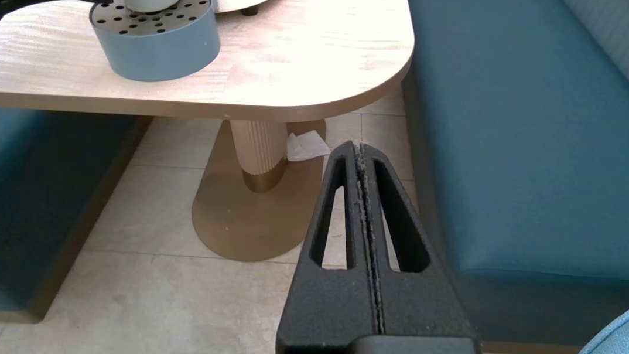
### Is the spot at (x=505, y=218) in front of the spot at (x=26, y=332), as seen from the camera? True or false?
True

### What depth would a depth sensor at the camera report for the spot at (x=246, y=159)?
111.2cm

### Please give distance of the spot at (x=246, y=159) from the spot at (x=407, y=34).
75.5cm

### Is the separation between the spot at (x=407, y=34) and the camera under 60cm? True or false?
True

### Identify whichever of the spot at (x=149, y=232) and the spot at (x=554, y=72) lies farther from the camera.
The spot at (x=149, y=232)

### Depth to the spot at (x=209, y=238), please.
110.9cm

